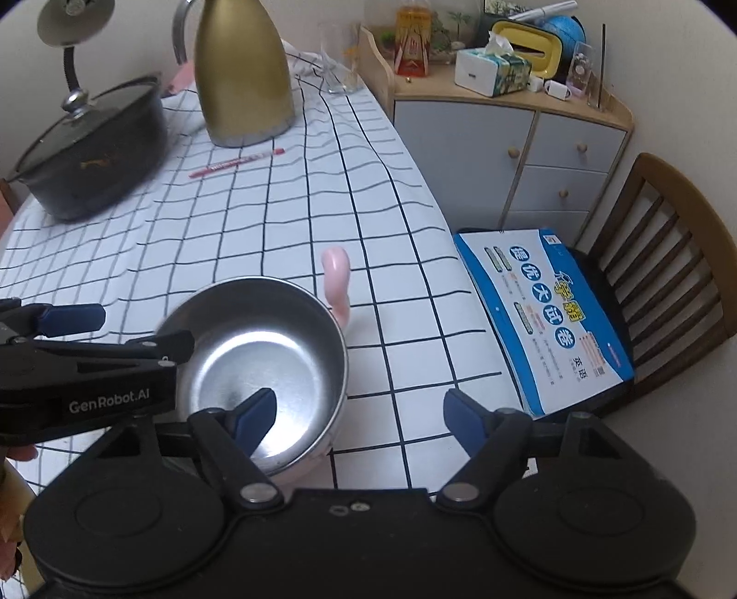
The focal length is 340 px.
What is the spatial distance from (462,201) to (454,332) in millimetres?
522

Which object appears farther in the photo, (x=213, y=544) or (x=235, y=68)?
(x=235, y=68)

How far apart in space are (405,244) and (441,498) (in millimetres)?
278

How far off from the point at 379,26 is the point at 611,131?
563 mm

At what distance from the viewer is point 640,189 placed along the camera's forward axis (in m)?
0.545

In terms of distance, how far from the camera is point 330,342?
188mm

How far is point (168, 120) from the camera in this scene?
496mm

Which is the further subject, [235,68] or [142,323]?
[235,68]

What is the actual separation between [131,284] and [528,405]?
23.15 inches

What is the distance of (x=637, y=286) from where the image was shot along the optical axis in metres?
0.603

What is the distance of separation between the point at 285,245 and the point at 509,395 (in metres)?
0.236

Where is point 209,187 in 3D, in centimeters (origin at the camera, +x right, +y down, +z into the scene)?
(-19.0, -15.7, 37.7)

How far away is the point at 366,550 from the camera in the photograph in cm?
4.3

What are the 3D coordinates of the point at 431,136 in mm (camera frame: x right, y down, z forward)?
(126, -319, 549)

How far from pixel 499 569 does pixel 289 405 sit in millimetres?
172

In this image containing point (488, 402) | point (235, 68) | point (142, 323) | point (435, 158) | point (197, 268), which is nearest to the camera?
point (488, 402)

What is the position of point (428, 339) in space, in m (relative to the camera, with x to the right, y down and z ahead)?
(0.051, 0.020, 0.259)

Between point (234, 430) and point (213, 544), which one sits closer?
point (213, 544)

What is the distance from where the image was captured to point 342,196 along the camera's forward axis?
1.163 ft

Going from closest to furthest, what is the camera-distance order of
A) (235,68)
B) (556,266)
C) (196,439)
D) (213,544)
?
1. (213,544)
2. (196,439)
3. (235,68)
4. (556,266)

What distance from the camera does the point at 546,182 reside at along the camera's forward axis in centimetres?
66.4

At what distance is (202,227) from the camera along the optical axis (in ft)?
1.102

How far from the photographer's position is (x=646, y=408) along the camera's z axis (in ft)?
2.047
